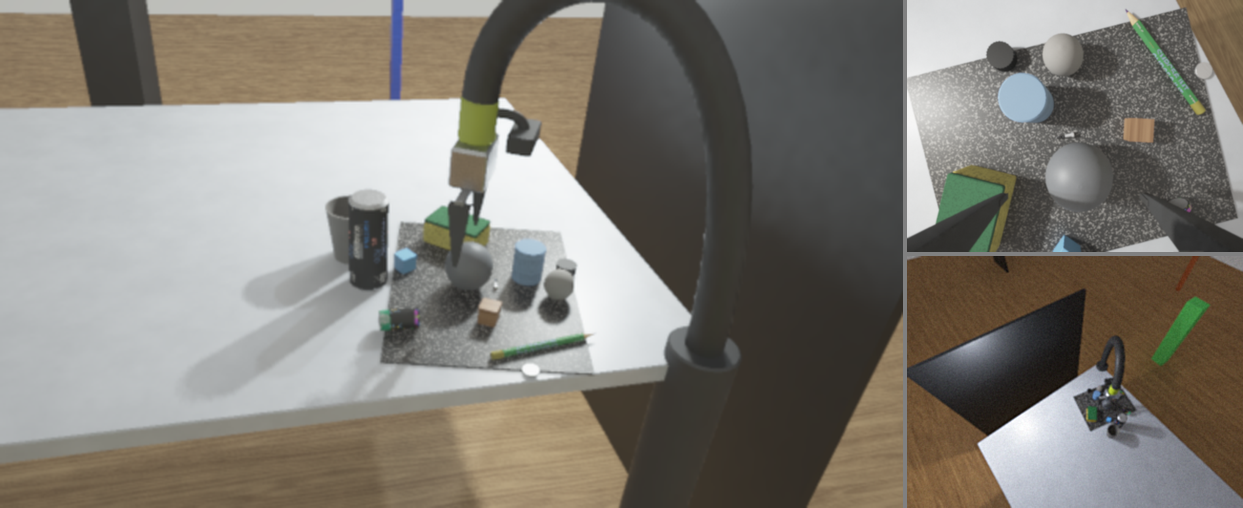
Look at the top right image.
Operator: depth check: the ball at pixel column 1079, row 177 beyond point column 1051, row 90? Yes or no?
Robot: no
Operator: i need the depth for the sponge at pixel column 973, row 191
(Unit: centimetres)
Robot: 17.6 centimetres from the camera.
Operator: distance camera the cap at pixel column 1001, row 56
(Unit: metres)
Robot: I'd estimate 0.201 metres.
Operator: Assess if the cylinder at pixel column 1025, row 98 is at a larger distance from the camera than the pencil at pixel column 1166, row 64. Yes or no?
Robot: no
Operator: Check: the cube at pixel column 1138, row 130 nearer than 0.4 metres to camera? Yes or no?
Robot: yes
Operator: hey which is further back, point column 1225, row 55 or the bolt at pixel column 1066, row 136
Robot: Point column 1225, row 55 is further.
